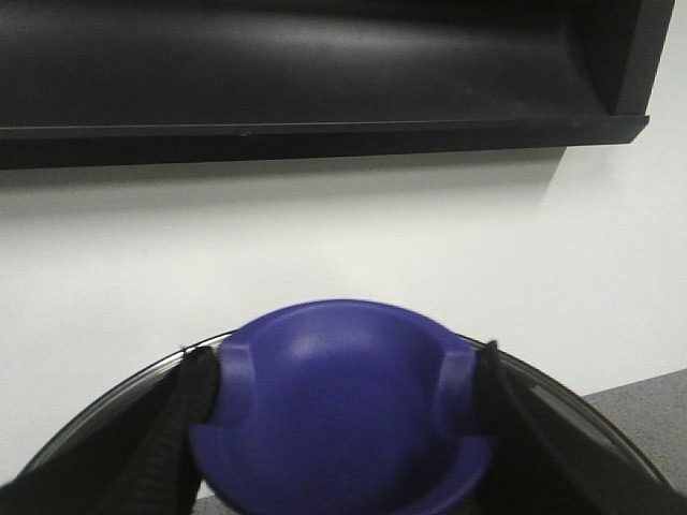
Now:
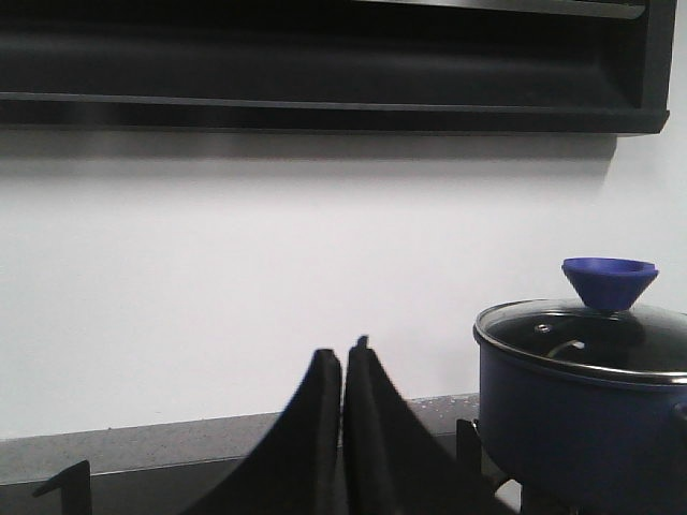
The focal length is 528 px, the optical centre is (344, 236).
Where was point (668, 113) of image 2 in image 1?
[647, 119]
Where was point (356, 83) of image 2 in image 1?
[198, 76]
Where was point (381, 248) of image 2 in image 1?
[253, 300]
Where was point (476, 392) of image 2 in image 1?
hidden
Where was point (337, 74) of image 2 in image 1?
[162, 60]
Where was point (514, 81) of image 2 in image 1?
[449, 67]
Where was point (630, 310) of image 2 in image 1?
out of view
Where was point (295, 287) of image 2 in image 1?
[125, 365]
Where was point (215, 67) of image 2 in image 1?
out of view
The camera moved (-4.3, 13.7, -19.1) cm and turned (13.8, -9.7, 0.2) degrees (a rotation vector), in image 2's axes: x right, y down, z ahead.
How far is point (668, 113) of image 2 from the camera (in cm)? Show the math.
Match in image 1: (647, 119)
Lens distortion: small
With the camera's turn undone = (647, 119) rotated by (-13.8, 9.7, -0.2) degrees = (770, 241)
Shift in y = 241 - 113 = 128 px
Pixels from centre = 241 - 236 = 5 px
Depth = (focal length · move down - pixels from centre · move ahead) / shift = (528 · 13.7 - 5 · (-19.1)) / 128 = (7233.6 - (-95.5)) / 128 = 7329.1 / 128 = 57.3 cm
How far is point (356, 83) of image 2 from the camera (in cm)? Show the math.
Match in image 1: (198, 76)
Lens distortion: small
With the camera's turn undone = (198, 76) rotated by (-13.8, 9.7, -0.2) degrees = (295, 211)
Shift in y = 211 - 83 = 128 px
Pixels from centre = 211 - 236 = -25 px
Depth = (focal length · move down - pixels from centre · move ahead) / shift = (528 · 13.7 - (-25) · (-19.1)) / 128 = (7233.6 - 477.5) / 128 = 6756.1 / 128 = 52.8 cm
